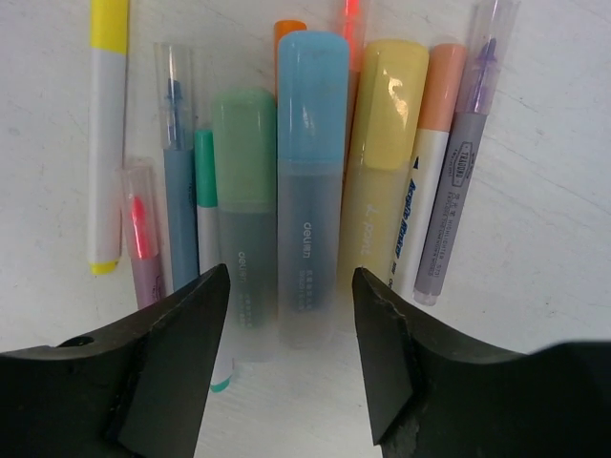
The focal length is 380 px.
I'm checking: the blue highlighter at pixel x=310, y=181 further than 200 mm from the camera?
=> no
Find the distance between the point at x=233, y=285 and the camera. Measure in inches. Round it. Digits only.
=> 6
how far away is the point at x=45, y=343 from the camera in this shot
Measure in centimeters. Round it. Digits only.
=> 19
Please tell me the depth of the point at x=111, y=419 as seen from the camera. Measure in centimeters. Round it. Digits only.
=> 6
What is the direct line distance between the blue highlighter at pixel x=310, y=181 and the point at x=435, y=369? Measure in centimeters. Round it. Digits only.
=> 9
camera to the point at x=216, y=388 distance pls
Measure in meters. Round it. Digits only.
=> 0.18
